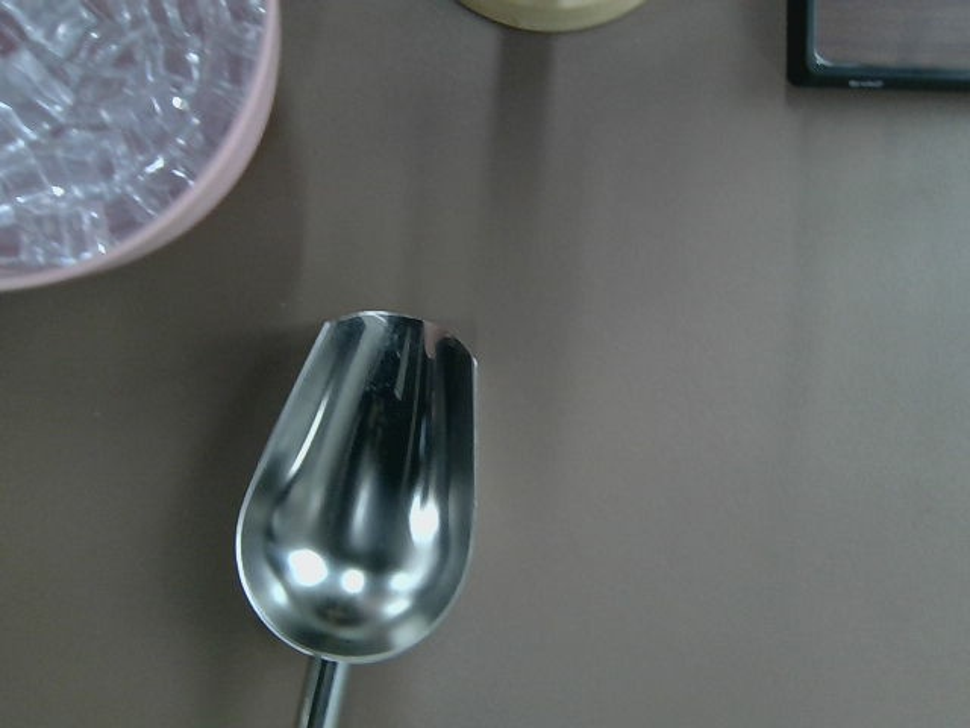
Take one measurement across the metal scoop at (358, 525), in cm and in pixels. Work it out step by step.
Physical size ~ 15.1 cm
Endpoints: (307, 654), (438, 326)
Size in pixels = sqrt((438 - 307)**2 + (654 - 326)**2) = 353 px
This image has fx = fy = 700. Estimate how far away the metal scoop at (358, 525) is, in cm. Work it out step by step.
Depth = focal length * physical size / size in pixels = 700 * 15.1 / 353 = 29.9 cm
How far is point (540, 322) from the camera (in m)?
0.339
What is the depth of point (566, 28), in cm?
33.4
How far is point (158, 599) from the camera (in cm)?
33.0
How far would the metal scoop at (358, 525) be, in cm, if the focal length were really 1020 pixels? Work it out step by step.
Depth = focal length * physical size / size in pixels = 1020 * 15.1 / 353 = 43.6 cm
